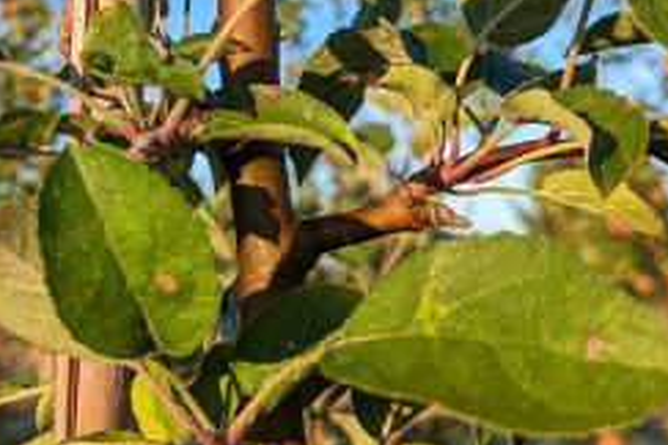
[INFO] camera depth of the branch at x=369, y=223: 47.0 cm.
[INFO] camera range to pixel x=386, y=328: 37.2 cm.
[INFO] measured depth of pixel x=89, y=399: 46.8 cm.
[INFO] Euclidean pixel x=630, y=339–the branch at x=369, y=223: 12.7 cm.
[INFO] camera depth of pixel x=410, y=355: 36.4 cm.
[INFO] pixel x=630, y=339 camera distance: 34.7 cm.
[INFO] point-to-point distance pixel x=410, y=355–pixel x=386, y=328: 1.0 cm.
